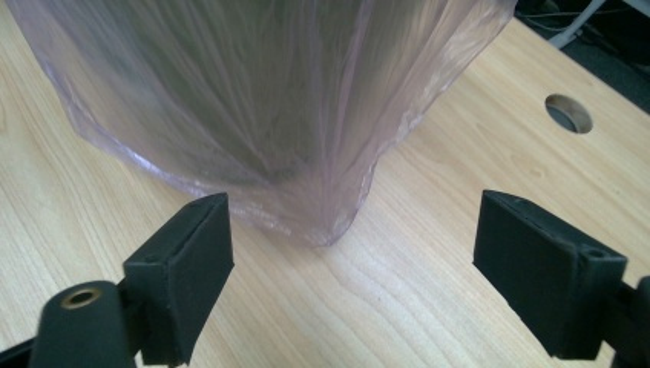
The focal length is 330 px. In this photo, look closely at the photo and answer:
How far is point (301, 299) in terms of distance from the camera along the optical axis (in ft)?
0.627

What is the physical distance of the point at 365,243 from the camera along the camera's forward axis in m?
0.216

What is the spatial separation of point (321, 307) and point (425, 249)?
0.080 meters

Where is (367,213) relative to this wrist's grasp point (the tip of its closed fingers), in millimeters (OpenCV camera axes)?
(20, 14, 114)

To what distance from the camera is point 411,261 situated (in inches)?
8.48

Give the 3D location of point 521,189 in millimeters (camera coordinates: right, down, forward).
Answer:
(157, 4, 263)

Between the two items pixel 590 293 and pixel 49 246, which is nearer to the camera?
pixel 590 293

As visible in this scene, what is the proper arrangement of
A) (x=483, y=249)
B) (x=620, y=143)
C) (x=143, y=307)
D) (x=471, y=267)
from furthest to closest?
(x=620, y=143) → (x=471, y=267) → (x=483, y=249) → (x=143, y=307)

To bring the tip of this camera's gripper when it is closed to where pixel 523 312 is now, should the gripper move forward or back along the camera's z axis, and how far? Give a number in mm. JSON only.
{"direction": "back", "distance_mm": 36}

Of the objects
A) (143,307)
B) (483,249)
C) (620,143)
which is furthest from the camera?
(620,143)

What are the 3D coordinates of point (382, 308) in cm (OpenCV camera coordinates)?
(3.5, 7.4, 19.7)

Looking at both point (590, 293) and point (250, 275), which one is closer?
point (590, 293)

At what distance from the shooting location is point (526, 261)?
7.6 centimetres

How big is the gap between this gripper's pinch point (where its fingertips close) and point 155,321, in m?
0.067

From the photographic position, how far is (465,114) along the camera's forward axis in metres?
0.291

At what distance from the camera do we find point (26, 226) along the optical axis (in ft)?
0.594

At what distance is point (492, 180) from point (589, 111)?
0.531 ft

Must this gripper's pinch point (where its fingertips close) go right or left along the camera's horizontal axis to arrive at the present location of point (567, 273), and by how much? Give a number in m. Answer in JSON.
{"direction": "right", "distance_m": 0.039}

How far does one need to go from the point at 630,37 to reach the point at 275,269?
2116mm

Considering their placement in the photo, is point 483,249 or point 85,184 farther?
point 85,184

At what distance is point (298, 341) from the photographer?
180mm

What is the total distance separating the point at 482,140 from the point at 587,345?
24.0 centimetres

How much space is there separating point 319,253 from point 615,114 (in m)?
0.343

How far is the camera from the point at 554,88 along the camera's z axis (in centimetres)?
33.5

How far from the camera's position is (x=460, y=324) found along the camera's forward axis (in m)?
0.202

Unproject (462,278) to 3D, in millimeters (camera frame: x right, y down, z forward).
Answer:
(90, 62, 217)

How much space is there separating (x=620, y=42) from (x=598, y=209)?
6.185 feet
